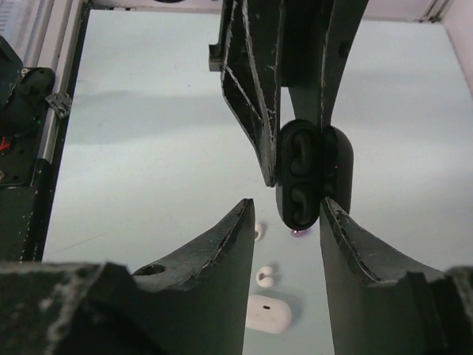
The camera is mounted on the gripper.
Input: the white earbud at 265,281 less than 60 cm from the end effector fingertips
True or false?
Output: true
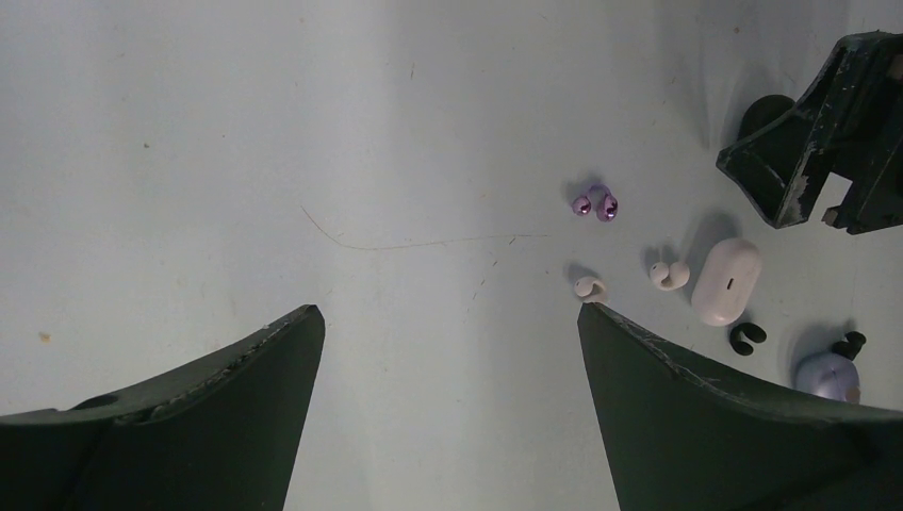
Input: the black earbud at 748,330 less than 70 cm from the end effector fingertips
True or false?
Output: true
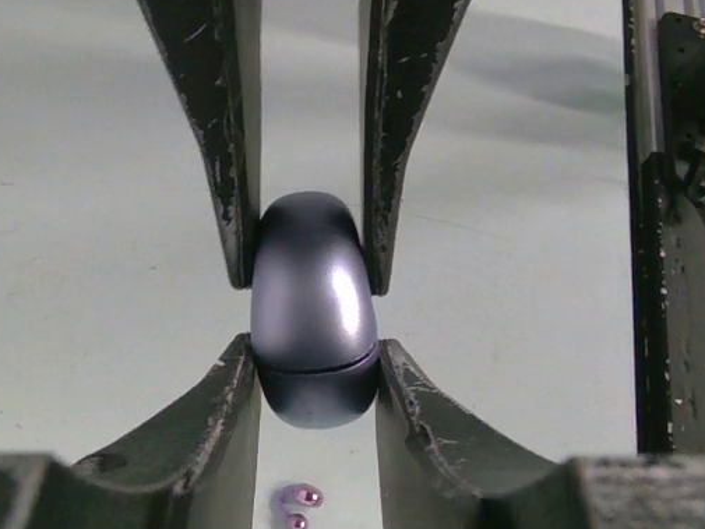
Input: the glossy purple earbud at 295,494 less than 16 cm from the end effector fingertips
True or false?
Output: false
